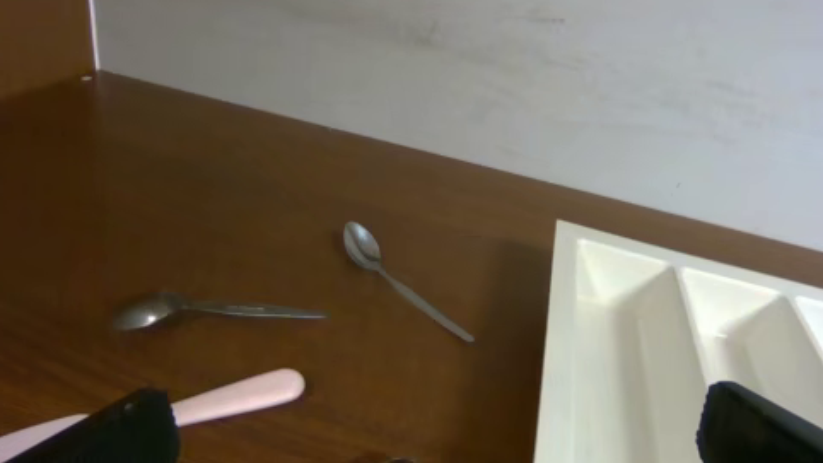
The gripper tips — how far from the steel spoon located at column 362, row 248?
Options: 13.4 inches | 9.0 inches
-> 13.4 inches
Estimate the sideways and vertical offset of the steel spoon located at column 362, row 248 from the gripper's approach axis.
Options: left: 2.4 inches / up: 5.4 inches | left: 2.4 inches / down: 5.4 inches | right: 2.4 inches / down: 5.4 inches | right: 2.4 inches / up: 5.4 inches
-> left: 2.4 inches / down: 5.4 inches
